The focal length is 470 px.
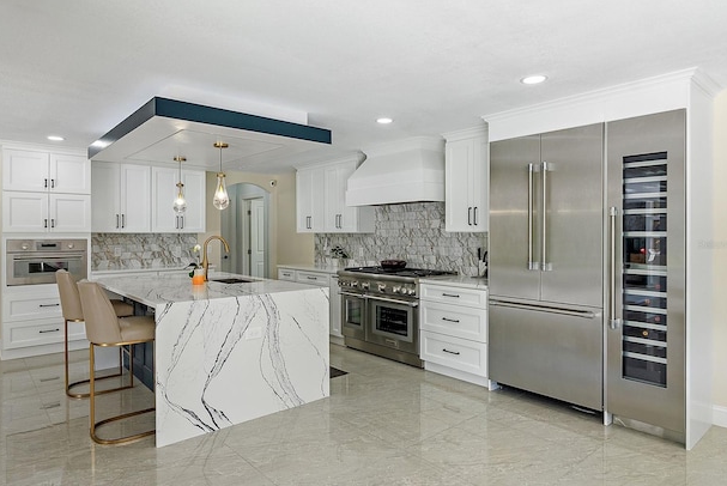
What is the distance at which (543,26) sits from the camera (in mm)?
2363

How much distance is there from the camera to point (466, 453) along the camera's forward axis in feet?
9.71

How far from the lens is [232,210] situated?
943cm

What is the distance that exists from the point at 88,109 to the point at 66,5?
1946mm

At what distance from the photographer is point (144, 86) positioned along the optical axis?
10.7 feet

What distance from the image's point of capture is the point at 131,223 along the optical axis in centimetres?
609

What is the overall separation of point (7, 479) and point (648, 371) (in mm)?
3990

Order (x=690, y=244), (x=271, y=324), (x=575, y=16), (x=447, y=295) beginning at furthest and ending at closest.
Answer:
(x=447, y=295)
(x=271, y=324)
(x=690, y=244)
(x=575, y=16)

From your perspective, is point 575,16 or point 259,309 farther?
point 259,309

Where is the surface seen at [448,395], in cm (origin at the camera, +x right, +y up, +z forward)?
(72, -130, 404)

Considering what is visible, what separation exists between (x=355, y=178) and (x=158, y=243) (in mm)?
3050

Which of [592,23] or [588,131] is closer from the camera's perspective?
[592,23]

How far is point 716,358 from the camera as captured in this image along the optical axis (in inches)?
136

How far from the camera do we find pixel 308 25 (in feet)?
7.58

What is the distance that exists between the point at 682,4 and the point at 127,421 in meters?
4.15

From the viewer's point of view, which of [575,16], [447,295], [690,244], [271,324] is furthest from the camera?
[447,295]

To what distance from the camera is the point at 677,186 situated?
9.99 ft

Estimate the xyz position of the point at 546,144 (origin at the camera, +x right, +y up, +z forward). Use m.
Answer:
(1.43, 0.77, 3.72)

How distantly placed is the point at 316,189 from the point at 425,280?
102 inches

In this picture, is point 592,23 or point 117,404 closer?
point 592,23

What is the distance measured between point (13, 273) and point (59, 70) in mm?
3298

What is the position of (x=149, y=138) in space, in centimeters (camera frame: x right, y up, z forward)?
(-176, 86, 386)

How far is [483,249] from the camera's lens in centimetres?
496
